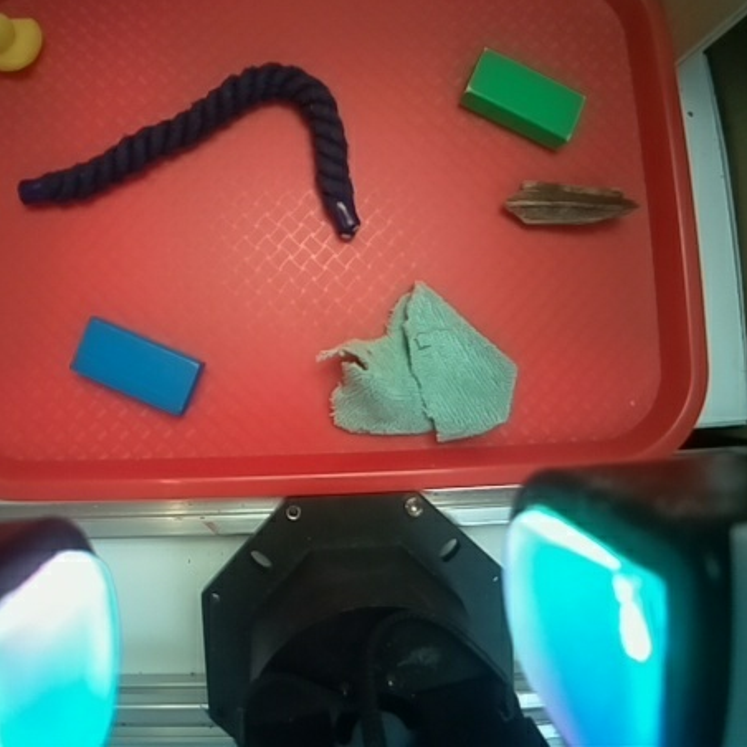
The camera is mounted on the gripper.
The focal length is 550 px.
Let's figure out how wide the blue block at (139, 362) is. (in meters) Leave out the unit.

0.031

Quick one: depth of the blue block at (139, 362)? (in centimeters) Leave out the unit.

27.1

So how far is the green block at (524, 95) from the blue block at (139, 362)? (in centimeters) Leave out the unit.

24.5

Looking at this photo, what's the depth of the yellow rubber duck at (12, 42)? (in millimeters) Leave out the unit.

275

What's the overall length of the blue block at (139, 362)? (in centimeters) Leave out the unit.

6.2

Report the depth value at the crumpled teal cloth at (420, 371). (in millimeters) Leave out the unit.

276

